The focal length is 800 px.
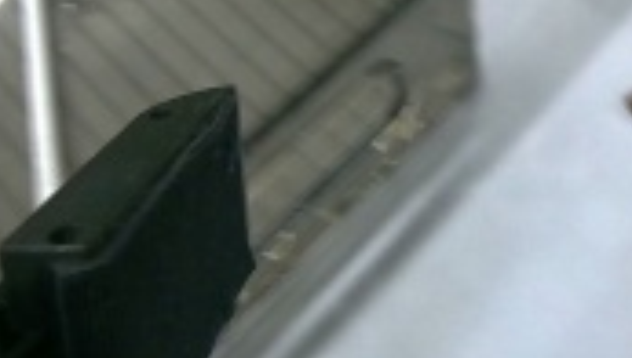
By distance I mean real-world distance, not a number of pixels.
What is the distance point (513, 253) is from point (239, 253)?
144 mm

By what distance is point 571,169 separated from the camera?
0.230 meters

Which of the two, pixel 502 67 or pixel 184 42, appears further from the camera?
pixel 184 42

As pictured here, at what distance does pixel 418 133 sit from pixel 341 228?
0.036m

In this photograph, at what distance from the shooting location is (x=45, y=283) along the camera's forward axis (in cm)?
7.1

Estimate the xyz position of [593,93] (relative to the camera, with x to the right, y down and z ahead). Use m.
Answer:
(0.086, -0.026, 0.236)

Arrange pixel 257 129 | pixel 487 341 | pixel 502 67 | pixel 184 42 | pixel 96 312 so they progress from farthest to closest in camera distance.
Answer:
pixel 184 42 > pixel 502 67 > pixel 487 341 > pixel 257 129 > pixel 96 312

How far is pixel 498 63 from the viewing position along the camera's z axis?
247 mm

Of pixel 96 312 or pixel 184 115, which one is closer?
pixel 96 312

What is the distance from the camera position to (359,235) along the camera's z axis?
0.791ft

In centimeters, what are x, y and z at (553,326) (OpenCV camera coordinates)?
(6.6, 4.1, 21.9)

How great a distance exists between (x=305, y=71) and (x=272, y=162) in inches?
3.30

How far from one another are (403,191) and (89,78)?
115 mm

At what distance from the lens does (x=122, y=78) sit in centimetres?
27.7

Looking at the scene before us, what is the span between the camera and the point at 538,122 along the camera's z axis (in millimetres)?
238

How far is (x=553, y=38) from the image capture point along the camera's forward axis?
245mm

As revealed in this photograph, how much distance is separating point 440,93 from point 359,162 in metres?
0.032

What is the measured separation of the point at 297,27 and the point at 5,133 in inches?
3.98

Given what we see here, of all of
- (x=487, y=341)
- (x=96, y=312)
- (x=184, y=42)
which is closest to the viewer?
(x=96, y=312)

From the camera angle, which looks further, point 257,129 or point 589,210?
point 589,210

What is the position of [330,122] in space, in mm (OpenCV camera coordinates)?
(4, -13, 189)

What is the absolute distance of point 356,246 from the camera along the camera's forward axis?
240mm

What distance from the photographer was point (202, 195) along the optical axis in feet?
0.291
